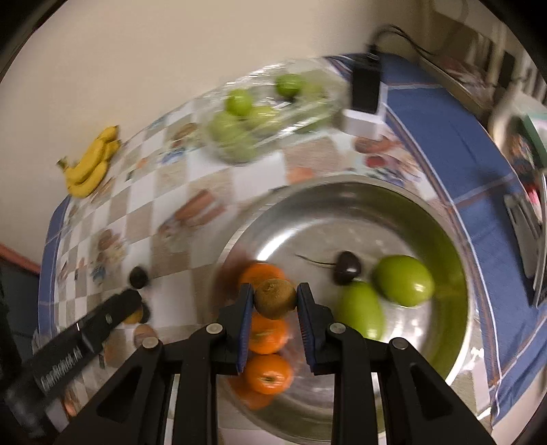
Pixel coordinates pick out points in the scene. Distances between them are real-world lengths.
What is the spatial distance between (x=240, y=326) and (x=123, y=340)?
26.0 centimetres

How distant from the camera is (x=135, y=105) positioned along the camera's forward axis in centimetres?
34.2

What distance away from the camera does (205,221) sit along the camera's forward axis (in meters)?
0.240

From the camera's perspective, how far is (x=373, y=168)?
0.208 m

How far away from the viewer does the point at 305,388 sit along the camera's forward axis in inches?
5.94

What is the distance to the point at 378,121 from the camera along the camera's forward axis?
198mm

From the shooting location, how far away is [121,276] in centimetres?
25.1

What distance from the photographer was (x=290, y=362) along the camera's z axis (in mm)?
164

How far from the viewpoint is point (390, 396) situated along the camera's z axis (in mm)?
48

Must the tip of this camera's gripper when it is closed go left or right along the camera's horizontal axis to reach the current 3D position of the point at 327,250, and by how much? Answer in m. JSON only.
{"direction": "right", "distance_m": 0.050}

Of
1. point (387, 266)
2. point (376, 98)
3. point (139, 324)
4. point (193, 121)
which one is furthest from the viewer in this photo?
point (193, 121)

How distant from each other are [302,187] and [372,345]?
14.5cm

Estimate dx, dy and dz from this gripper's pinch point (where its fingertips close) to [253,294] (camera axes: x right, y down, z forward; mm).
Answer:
(-12, -2, -8)

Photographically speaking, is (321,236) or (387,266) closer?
(387,266)

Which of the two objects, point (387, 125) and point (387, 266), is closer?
point (387, 266)

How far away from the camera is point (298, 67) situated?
258 millimetres

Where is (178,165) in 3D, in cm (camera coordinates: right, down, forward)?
(-14.7, -11.0, 29.2)

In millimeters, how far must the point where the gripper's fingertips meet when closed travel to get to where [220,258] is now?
73

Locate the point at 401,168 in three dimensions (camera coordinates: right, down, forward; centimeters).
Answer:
(14.8, -7.7, 19.9)

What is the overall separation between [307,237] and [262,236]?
0.043m

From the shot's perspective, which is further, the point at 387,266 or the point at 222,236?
the point at 222,236

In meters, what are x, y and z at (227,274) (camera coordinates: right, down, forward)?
(-0.040, 0.035, 0.184)

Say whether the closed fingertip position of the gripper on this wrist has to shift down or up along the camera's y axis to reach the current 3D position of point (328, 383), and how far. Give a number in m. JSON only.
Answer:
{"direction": "down", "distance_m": 0.094}

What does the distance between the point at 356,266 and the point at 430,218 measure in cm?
8.1

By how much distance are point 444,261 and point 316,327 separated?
14.7 centimetres

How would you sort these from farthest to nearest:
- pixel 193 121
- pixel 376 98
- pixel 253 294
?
1. pixel 193 121
2. pixel 376 98
3. pixel 253 294

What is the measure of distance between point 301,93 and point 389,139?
128mm
